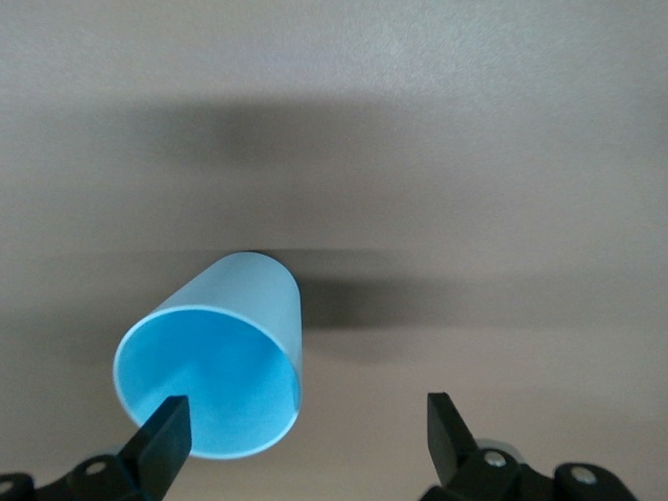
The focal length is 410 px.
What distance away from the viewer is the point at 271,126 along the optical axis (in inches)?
7.99

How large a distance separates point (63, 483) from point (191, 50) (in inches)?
7.05

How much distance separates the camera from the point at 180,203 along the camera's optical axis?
22.0cm

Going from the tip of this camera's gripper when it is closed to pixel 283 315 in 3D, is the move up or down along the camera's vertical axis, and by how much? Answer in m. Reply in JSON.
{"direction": "up", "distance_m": 0.032}

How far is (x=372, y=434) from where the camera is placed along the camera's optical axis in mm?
276

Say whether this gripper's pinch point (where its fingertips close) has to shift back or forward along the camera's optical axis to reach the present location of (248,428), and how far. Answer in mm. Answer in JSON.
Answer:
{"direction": "forward", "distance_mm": 20}

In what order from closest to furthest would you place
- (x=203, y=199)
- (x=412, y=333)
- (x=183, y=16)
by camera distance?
(x=183, y=16), (x=203, y=199), (x=412, y=333)

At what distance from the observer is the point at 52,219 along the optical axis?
0.226 metres

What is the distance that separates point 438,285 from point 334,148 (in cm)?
9.7

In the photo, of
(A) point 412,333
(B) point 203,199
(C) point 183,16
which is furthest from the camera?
(A) point 412,333

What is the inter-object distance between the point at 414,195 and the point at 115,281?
0.595ft

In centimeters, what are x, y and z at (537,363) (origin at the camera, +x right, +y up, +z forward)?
(12.4, -6.9, 24.9)

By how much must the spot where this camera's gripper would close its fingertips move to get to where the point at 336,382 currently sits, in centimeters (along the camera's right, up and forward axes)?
(1.1, -2.4, 9.7)

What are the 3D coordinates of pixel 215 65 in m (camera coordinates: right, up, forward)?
(-0.058, 0.090, 0.193)

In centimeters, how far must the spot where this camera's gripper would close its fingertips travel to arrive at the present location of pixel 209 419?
6.0

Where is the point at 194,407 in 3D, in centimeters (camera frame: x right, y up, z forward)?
(-6.9, -7.5, 19.4)

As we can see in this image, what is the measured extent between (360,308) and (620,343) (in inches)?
6.24

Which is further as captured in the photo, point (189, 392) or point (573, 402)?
point (573, 402)

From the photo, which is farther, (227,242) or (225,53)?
(227,242)

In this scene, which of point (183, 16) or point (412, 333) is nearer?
point (183, 16)

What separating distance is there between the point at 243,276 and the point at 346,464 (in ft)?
0.586

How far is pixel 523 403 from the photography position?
10.27 inches

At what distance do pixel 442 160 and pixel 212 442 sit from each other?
0.568 ft

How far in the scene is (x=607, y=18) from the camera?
0.588ft

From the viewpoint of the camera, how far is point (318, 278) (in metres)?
0.234

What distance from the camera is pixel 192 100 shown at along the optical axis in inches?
7.86

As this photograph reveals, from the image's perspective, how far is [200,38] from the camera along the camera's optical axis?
0.189 meters
